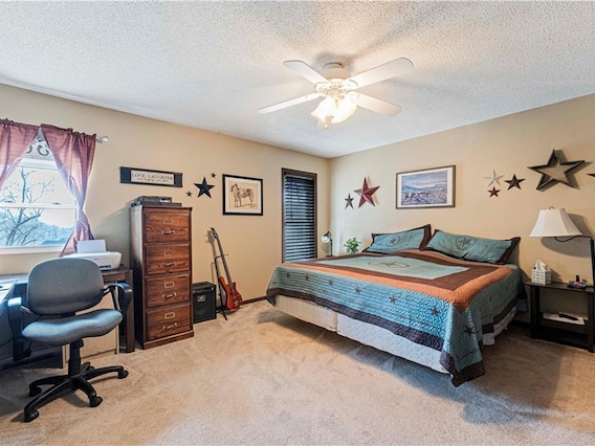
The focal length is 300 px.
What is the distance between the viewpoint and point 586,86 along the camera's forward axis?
271 centimetres

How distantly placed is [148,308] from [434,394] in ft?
8.17

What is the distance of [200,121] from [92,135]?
111 centimetres

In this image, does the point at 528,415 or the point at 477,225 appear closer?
the point at 528,415

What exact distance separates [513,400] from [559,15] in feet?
7.76

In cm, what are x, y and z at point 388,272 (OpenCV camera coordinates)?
(86, 47, 281)

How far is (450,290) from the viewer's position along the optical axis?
7.00 feet

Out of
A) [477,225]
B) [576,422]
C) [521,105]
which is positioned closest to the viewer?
[576,422]

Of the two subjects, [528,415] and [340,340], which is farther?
[340,340]

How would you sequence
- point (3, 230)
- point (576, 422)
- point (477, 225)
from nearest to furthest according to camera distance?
point (576, 422), point (3, 230), point (477, 225)

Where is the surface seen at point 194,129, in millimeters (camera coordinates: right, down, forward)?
(-1310, -1190, 3754)

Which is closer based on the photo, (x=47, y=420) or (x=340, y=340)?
(x=47, y=420)

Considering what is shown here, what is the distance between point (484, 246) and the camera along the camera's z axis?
3.43 meters

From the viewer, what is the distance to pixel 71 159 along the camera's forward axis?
2.83m

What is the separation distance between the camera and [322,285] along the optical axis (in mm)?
2924

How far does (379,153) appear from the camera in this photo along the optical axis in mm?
4713

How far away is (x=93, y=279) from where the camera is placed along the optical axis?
2287 mm

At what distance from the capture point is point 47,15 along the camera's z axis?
170 cm

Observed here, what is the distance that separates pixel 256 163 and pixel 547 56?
3306mm

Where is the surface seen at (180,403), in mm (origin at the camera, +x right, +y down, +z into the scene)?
(-753, 1164, 1906)

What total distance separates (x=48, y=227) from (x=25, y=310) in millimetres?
1135

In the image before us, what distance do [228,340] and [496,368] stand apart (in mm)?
2315

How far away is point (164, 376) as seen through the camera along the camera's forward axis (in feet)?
7.36
